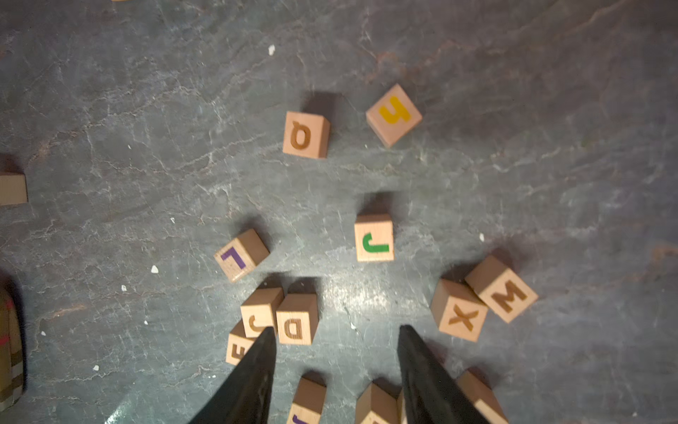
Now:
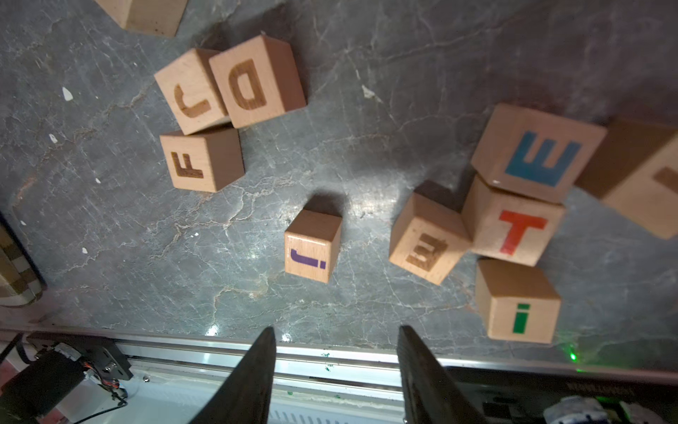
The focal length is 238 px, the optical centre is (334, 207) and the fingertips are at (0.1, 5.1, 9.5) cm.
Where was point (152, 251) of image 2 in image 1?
[166, 380]
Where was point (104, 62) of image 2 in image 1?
[194, 264]
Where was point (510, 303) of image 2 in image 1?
out of view
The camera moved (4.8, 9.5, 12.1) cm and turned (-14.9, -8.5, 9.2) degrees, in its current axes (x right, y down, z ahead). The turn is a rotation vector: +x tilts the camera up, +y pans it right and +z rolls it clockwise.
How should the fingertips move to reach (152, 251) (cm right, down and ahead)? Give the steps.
Same point in image 1: (166, 380)
Lens distortion: small
With the camera's turn undone = (166, 380) rotated by (14.9, 8.5, -9.2) degrees = (251, 307)
Shift in x = 251 - 152 = 99 px
Pixels from centre = 251 - 334 = -83 px
Depth = (focal length * move right - pixels from centre * move ahead) / shift = (238 * 4.8 - (-83) * 12.1) / 99 = (1142.4 - (-1004.3)) / 99 = 2146.7 / 99 = 21.7 cm
Right of the camera: about -16.7 cm
Down from the camera: about 3.7 cm
From the fingertips = (right, down, depth) - fingertips = (-16.7, 3.7, 21.7) - (0.1, 5.1, 9.5) = (-16.8, -1.4, 12.2) cm
Is that point where the fingertips would close? no
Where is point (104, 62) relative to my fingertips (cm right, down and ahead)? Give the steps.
Same point in image 1: (194, 264)
Lens distortion: small, but non-square pixels can throw off triangulation
Depth: about 15.6 cm
Right of the camera: about -15.2 cm
Down from the camera: about -8.9 cm
From the fingertips = (right, down, depth) - fingertips = (-15.2, -8.9, 15.6) - (0.1, 5.1, 9.5) = (-15.3, -14.0, 6.1) cm
Is that point where the fingertips would close? no
